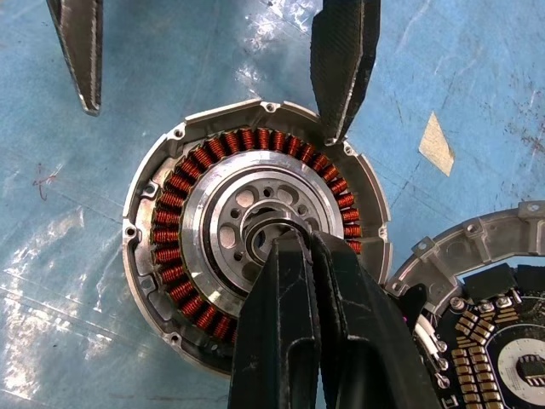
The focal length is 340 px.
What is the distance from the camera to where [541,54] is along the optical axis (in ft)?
0.764

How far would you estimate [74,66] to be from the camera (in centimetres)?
7.7

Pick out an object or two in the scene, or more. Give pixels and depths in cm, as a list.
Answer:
- spoked rotor (255, 235): 10.7 cm

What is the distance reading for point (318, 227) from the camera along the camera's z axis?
0.118 meters

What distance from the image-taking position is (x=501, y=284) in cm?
9.6

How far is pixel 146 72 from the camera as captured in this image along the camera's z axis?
13.8 cm

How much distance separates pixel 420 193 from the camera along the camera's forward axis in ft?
0.571

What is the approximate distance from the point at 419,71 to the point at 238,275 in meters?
0.162

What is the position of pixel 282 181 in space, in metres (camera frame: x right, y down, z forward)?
(0.005, -0.008, 0.116)

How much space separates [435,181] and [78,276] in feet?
0.569

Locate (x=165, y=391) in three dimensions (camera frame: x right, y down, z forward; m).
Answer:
(-0.038, 0.069, 0.122)

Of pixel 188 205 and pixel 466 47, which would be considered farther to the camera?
pixel 466 47

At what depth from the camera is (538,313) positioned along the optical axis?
88 millimetres

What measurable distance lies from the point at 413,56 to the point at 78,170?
184 mm

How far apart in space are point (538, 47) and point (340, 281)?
27.2 cm

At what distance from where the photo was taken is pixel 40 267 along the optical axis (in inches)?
4.62

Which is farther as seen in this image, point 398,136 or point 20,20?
point 398,136

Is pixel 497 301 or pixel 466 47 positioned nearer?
pixel 497 301
